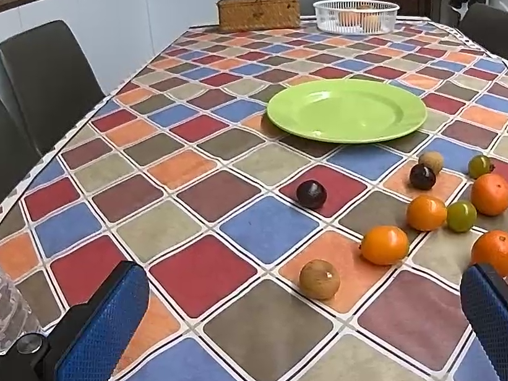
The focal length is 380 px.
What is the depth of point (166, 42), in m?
2.129
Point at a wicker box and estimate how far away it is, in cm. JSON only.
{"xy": [252, 13], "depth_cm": 111.2}
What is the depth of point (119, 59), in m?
1.666
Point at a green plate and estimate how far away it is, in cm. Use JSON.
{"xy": [334, 111], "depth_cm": 54.4}
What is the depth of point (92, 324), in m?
0.074
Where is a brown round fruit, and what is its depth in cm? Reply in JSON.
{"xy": [317, 278], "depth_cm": 25.4}
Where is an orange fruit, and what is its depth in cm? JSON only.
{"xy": [495, 248], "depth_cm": 25.6}
